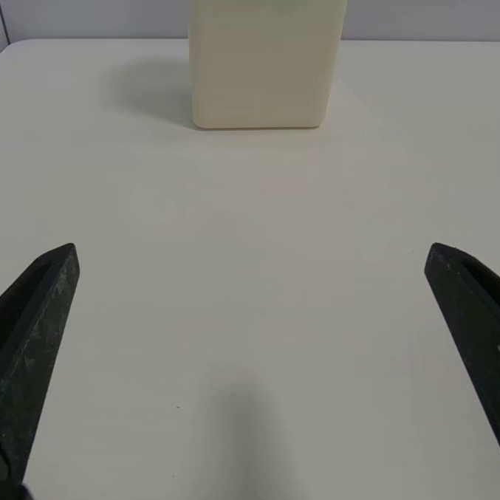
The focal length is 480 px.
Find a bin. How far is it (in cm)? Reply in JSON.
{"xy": [264, 67], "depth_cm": 35.8}
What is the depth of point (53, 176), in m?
0.345
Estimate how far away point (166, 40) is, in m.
0.580
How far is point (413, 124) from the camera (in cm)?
40.5
